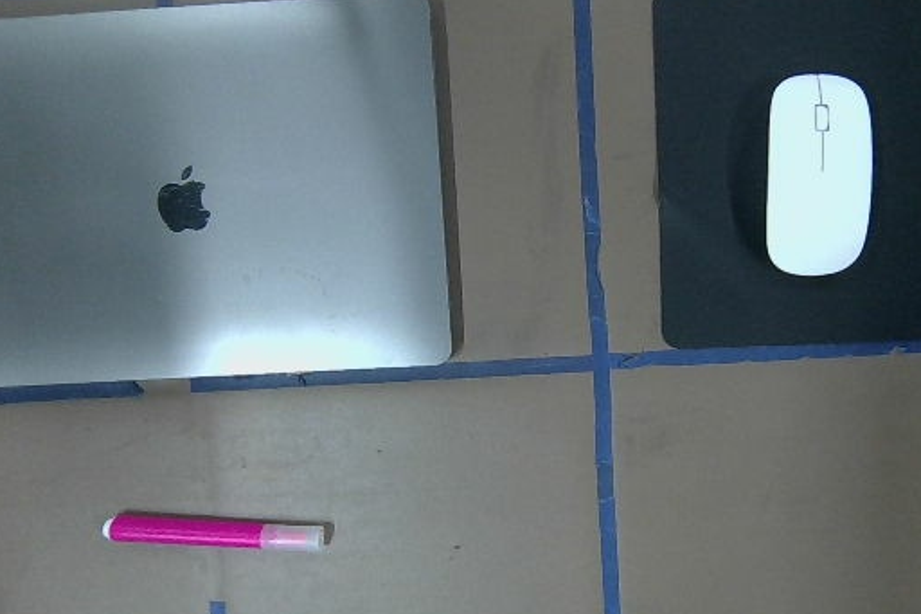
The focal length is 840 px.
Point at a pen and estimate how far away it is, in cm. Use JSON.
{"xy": [216, 535], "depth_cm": 51.4}
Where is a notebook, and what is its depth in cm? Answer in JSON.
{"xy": [312, 128], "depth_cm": 48.9}
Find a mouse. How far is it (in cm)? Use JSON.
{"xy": [817, 173], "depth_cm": 46.9}
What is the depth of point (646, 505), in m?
0.516
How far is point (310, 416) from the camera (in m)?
0.513
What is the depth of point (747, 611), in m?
0.522
